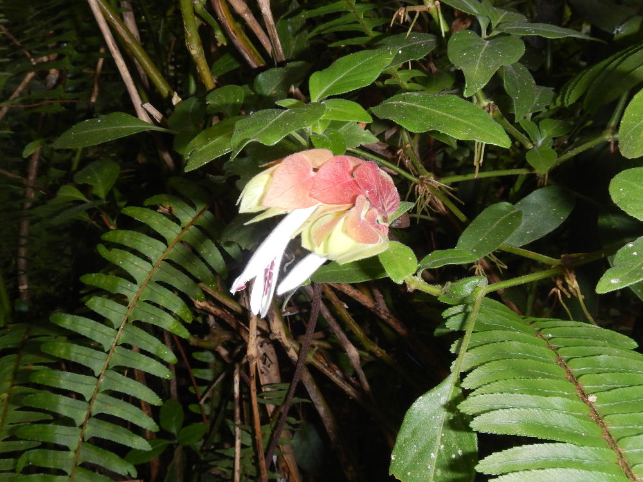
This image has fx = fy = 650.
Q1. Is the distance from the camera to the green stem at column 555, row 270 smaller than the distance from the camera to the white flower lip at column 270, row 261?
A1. no

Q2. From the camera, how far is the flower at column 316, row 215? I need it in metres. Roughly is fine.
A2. 0.18 m

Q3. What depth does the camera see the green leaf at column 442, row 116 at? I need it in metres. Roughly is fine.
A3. 0.20 m

